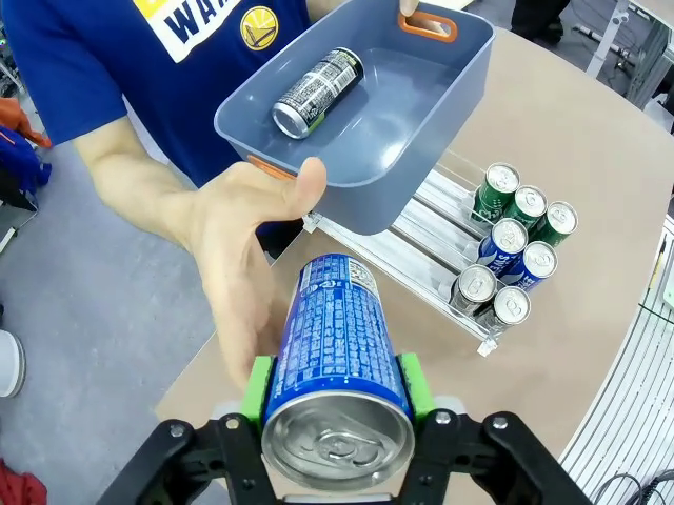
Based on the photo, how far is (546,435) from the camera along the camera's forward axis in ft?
1.650

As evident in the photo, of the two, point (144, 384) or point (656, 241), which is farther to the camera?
point (144, 384)

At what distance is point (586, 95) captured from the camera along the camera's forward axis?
0.715m

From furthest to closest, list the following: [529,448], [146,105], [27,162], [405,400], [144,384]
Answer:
1. [27,162]
2. [144,384]
3. [146,105]
4. [405,400]
5. [529,448]

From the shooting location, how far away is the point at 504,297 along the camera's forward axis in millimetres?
466

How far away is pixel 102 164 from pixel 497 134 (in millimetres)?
693

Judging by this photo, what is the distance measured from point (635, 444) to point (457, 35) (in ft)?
2.840

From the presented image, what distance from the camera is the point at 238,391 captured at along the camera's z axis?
586 millimetres

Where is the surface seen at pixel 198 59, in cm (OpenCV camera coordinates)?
(-18.4, -25.8, 42.8)

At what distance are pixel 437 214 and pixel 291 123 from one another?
34.0cm

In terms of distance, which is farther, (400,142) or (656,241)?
(656,241)

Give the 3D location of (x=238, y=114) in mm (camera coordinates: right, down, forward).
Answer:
(-109, -153, 381)

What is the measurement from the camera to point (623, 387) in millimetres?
617

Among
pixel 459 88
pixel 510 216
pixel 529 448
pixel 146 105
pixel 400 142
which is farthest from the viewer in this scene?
pixel 510 216

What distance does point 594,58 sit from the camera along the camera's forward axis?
131.4 cm

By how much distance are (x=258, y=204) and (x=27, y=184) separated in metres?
2.509

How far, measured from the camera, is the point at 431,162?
37.8 cm

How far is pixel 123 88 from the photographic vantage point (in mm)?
413

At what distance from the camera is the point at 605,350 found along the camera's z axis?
1.750 feet

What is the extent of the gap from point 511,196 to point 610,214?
1.002ft

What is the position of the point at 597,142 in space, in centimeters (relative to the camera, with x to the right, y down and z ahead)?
(56.5, -24.9, 66.9)
